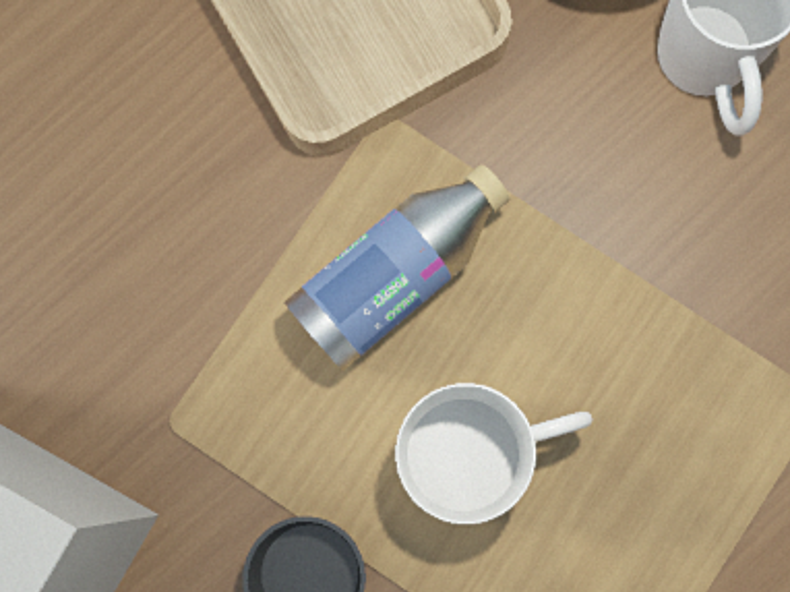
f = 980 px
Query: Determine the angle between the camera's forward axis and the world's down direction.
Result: 10°.
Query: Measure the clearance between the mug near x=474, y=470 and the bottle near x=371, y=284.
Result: 5.1 cm.
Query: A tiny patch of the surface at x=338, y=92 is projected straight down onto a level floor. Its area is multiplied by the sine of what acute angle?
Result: 90°.
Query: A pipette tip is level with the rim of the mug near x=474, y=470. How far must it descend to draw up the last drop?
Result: 6.6 cm.
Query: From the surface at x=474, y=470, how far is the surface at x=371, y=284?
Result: 14.0 cm.
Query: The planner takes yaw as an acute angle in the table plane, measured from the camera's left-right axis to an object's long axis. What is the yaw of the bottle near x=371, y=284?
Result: 40°.
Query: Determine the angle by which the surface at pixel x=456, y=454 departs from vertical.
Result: 90°.
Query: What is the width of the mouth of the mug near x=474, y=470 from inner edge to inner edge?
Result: 8.0 cm.
